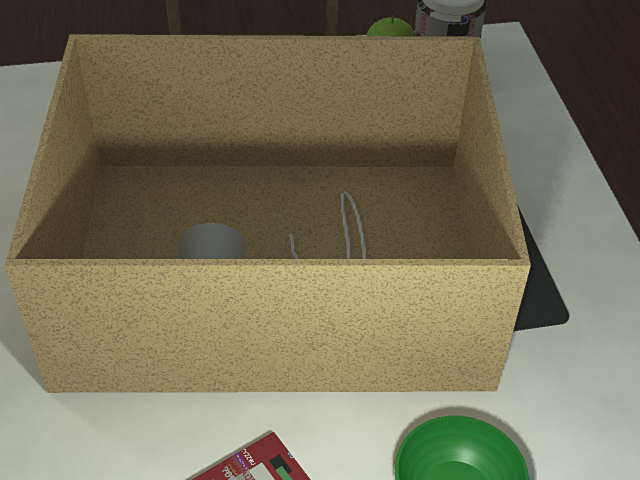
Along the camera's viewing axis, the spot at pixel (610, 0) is 2496 mm out.
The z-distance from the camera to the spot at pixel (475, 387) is 847 mm.
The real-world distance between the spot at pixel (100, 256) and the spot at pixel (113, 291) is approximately 217 mm.
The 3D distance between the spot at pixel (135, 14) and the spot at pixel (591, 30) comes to 1154 mm.
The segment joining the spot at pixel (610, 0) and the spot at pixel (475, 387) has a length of 1919 mm.
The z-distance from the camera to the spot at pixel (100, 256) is 951 mm.
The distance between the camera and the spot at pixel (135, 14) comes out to 2413 mm.
